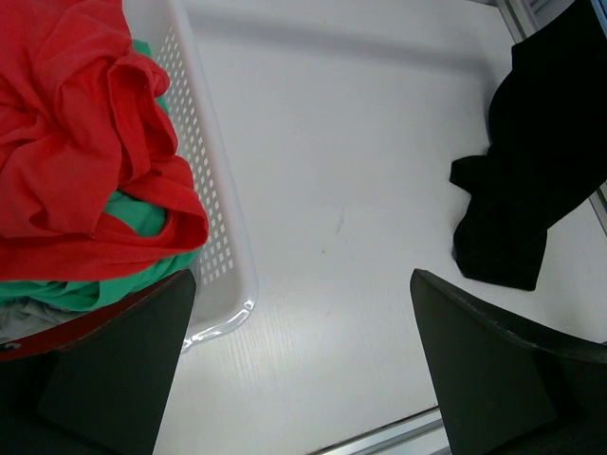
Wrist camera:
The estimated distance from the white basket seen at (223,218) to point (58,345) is 0.23 metres.
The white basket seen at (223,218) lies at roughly 0.31 metres from the camera.
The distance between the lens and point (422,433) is 0.41 metres.
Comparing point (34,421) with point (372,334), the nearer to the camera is point (34,421).
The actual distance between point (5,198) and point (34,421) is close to 0.19 metres.
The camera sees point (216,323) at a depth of 0.27 metres.
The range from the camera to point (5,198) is 0.20 metres.
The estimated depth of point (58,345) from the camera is 0.07 metres.
